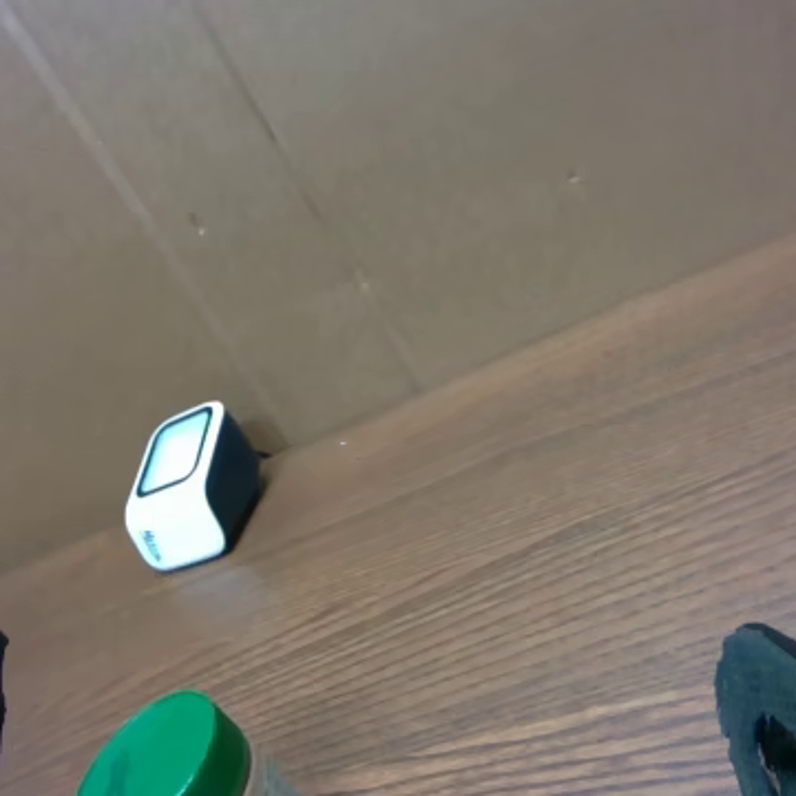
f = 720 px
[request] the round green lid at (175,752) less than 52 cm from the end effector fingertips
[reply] Yes
